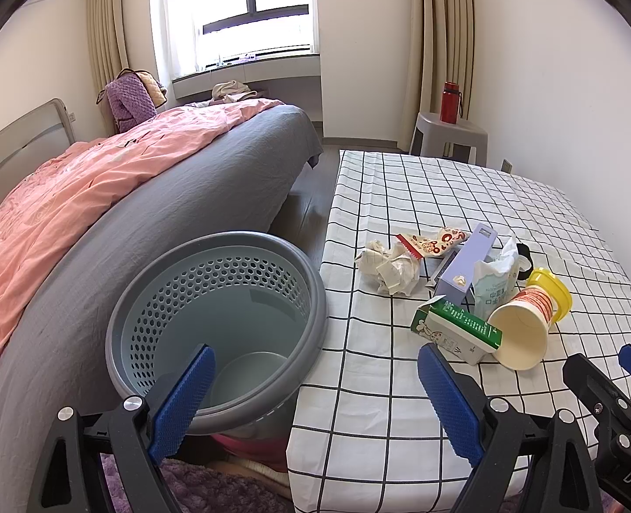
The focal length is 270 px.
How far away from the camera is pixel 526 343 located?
0.196 metres

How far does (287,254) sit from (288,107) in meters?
1.028

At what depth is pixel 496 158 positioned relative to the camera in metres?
1.175

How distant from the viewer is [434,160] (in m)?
0.607

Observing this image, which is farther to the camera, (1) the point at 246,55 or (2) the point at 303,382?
(1) the point at 246,55

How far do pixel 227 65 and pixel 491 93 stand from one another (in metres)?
2.054

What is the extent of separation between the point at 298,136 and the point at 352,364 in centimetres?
99.6

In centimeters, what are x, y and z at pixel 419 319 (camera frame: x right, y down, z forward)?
(10.0, 5.9, 24.2)

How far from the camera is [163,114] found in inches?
43.68

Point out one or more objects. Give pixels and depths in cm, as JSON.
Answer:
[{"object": "bed", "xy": [96, 191], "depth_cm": 40.9}, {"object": "round grey perforated plastic bin", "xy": [218, 314], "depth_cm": 42.4}]

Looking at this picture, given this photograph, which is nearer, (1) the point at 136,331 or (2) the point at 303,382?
(2) the point at 303,382

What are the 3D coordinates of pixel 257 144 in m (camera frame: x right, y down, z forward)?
(-0.171, -0.334, 0.737)

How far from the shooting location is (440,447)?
16.3 cm

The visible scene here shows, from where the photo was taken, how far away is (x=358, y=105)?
5.894ft

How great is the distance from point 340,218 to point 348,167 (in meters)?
0.189

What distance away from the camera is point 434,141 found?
941mm

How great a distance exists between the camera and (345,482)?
0.150 metres

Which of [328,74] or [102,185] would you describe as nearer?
[102,185]
